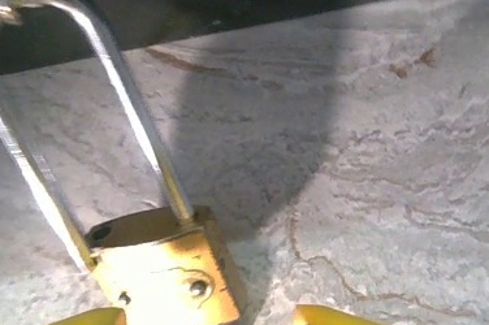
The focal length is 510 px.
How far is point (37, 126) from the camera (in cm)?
13.6
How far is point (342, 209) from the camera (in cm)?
12.5
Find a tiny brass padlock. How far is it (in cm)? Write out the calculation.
Pixel: (172, 276)
Edges: (102, 285), (229, 257)
Size in pixels = sqrt((229 - 102)^2 + (285 - 257)^2) = 130 px
True size: about 2.9 cm
Depth = focal length * true size / size in pixels = 510 * 2.9 / 130 = 11.4 cm
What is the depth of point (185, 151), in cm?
13.1
